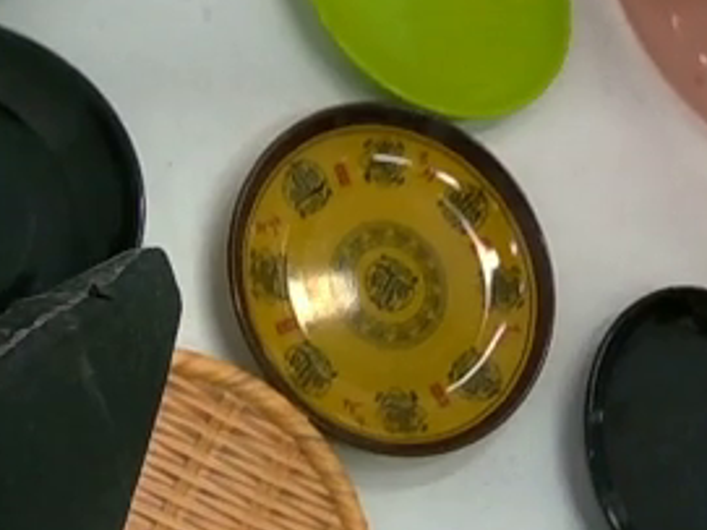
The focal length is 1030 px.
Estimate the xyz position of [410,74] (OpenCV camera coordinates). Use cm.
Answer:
(2.7, -8.8, 46.9)

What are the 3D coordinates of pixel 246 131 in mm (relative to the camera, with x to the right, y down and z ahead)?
(-44, -56, 436)

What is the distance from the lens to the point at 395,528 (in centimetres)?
41.9

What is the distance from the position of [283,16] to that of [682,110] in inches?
9.34

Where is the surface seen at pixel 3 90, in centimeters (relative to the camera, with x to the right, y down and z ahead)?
(-12.7, -6.5, 38.8)

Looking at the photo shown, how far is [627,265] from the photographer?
50.6cm

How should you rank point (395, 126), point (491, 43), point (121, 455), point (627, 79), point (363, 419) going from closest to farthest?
point (121, 455), point (363, 419), point (395, 126), point (491, 43), point (627, 79)

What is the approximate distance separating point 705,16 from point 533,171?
12.9 centimetres

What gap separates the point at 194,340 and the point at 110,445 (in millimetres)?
270

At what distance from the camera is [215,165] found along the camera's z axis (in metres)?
0.43

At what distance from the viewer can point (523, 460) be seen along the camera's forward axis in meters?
0.45

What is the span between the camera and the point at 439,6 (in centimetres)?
49.0

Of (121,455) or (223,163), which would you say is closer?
(121,455)

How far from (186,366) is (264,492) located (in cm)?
5.4

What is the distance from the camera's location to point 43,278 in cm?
37.8

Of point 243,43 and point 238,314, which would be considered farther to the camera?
point 243,43

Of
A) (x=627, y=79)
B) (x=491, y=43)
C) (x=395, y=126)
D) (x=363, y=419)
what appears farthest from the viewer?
(x=627, y=79)

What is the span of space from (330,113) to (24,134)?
12.0 cm

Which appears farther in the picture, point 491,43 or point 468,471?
point 491,43

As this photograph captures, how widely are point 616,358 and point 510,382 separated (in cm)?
6.3

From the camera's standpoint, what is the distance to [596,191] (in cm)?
51.0

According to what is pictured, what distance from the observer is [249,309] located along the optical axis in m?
0.40

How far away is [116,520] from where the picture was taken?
13.9cm
